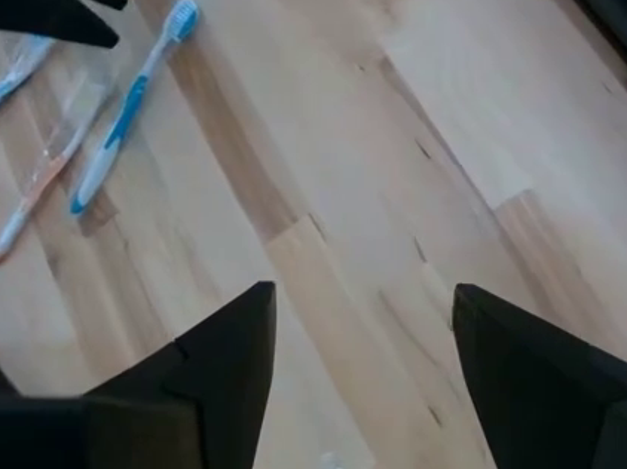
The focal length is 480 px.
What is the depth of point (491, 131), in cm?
26.7
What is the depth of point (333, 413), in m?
0.291
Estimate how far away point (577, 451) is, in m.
0.062
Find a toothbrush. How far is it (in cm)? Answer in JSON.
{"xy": [182, 17], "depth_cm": 33.8}
